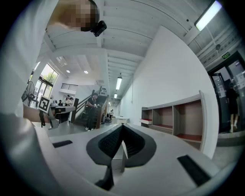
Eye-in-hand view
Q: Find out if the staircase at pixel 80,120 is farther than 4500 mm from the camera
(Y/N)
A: N
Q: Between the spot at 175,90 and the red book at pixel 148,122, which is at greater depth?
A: The red book at pixel 148,122 is more distant.
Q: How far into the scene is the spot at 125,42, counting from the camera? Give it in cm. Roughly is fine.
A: Its depth is about 124 cm.
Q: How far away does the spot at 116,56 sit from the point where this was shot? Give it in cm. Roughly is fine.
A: 177 cm from the camera.
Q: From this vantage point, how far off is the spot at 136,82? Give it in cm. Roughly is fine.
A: I'd say 196 cm.
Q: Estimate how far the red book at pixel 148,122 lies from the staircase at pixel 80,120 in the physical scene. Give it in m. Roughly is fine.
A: Approximately 3.70 m.
